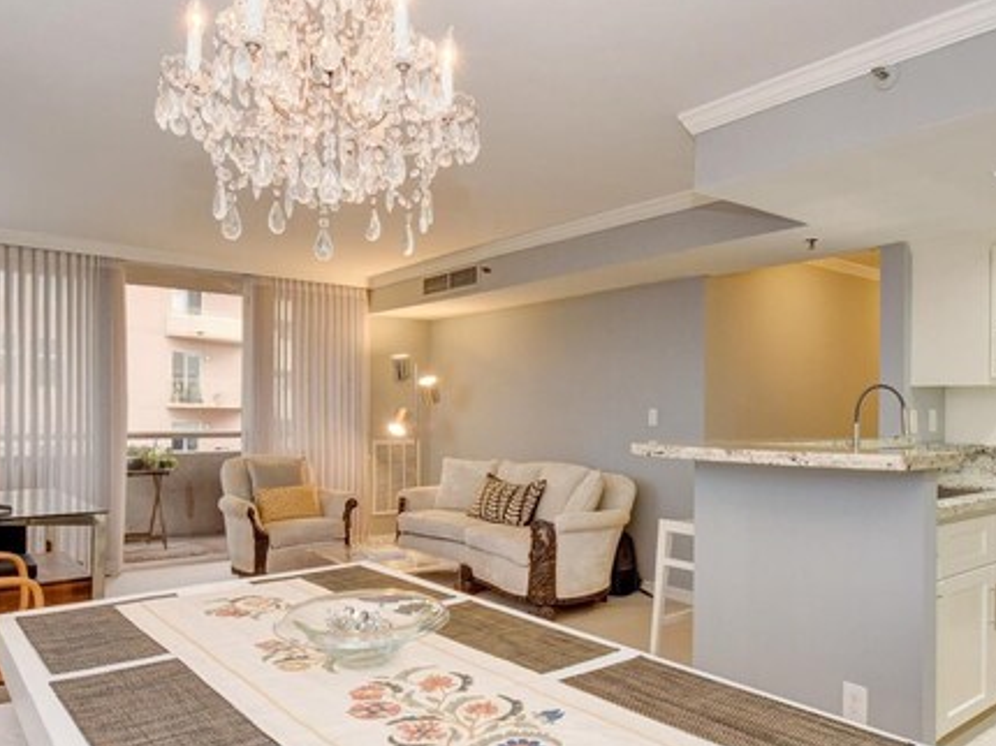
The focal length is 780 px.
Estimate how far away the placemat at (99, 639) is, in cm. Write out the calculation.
Endpoints: (17, 618), (164, 652)
Actual size ~ 33.9 cm
Apparent size = sqrt((164 - 17)**2 + (652 - 618)**2) = 151 px
Distance from the camera = focal length * actual size / apparent size = 780 * 33.9 / 151 = 175.1 cm
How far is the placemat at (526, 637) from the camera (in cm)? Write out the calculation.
Endpoints: (448, 609), (599, 658)
Actual size ~ 35.0 cm
Apparent size = sqrt((599 - 448)**2 + (658 - 609)**2) = 159 px
Distance from the camera = focal length * actual size / apparent size = 780 * 35.0 / 159 = 171.7 cm
